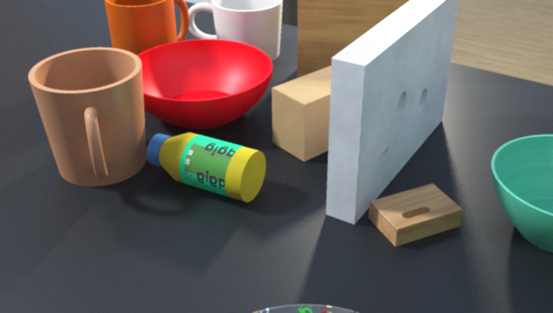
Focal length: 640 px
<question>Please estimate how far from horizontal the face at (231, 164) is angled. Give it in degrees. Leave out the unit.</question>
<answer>40</answer>
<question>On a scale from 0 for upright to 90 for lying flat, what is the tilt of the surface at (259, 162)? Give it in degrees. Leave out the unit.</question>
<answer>0</answer>
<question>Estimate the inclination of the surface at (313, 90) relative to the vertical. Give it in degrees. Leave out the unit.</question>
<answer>90</answer>
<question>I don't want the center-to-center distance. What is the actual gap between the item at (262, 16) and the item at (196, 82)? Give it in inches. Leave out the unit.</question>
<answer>1.8</answer>
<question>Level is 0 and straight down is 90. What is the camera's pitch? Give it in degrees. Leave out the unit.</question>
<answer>32</answer>
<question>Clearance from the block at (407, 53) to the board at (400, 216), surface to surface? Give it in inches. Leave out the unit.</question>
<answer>0.2</answer>
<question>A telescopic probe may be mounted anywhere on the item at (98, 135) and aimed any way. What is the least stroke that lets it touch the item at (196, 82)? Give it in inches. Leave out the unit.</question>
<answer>0.4</answer>
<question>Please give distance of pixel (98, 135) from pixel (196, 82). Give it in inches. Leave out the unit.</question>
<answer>9.4</answer>
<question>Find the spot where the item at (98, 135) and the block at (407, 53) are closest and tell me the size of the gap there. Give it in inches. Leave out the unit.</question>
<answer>7.1</answer>
